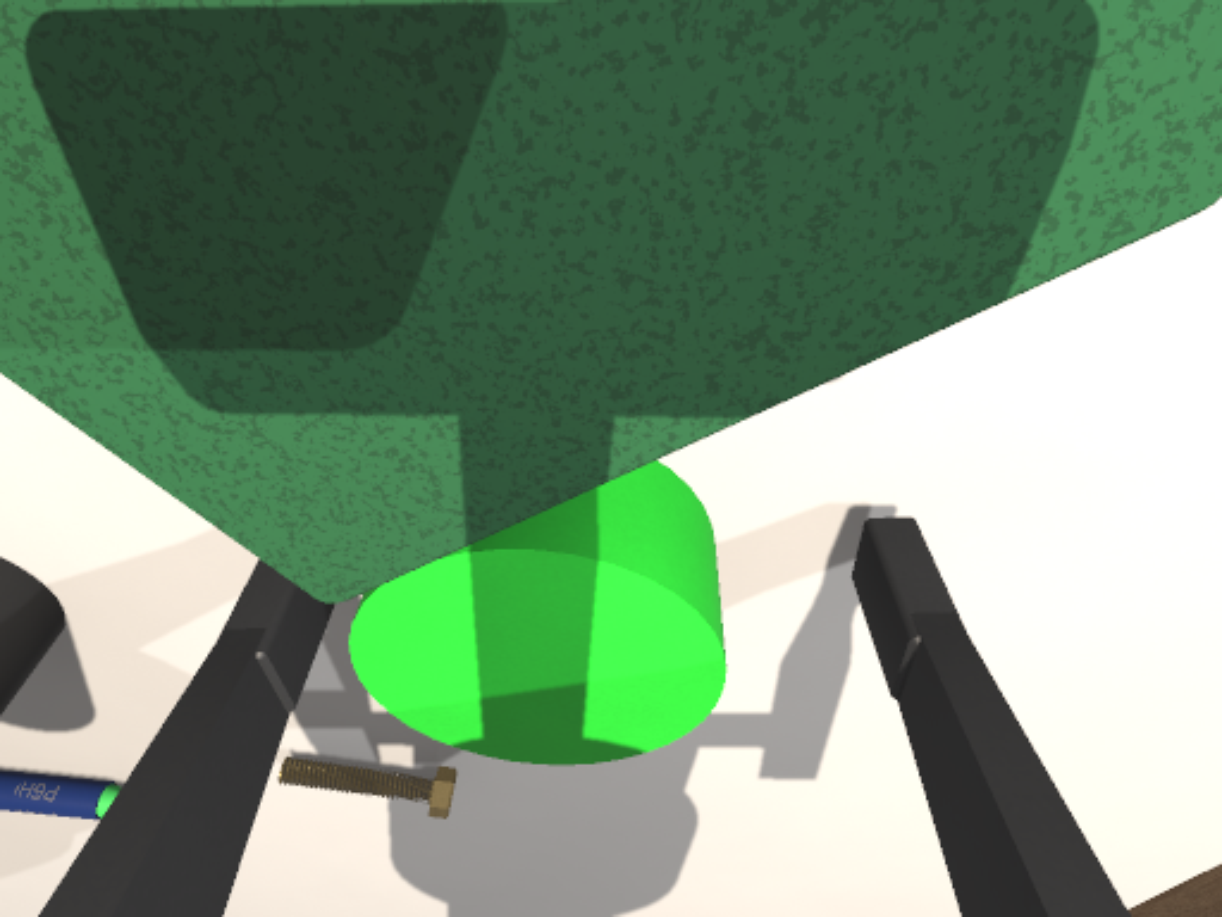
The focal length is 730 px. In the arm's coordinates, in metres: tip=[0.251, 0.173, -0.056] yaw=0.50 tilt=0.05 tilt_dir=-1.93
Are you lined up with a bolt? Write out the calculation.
Bolt: at (373, 782)
Spot straight below the gripper: (593, 520)
Offset right in the picture ≈ -0.054 m
Offset up in the picture ≈ -0.079 m
Picture right, in the arm's axes = (cos(yaw), sin(yaw)) = (cos(0.50), sin(0.50)) = (0.878, 0.479)
Picture up, in the arm's axes = (-sin(yaw), cos(yaw)) = (-0.479, 0.878)
Move = offset right · picture right + offset up · picture up = -0.054 · (0.878, 0.479) + (-0.079) · (-0.479, 0.878) = (-0.010, -0.095) m
Goal = tip + move = (0.251, 0.173) + (-0.010, -0.095) = (0.241, 0.078) m
Length of the move = √((-0.010)² + (-0.095)²) = 0.096 m
Lined up (within 0.02 m)? 0.096 ≥ 0.02, so no
